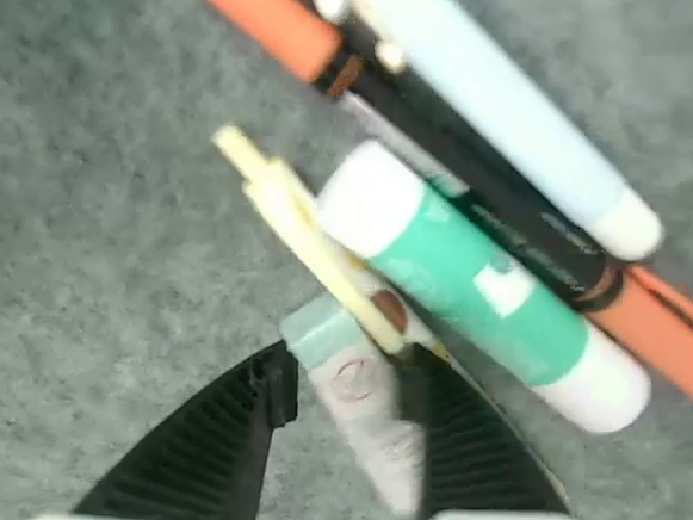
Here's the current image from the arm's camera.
lens-to-stationery @ [468, 276] distance - 9.6 centimetres.
the stationery @ [468, 276] length estimate - 7.7 centimetres.
the stationery @ [468, 276] aperture needed - 1.7 centimetres.
distance the stationery @ [468, 276] to the eraser @ [359, 403] - 4.0 centimetres.
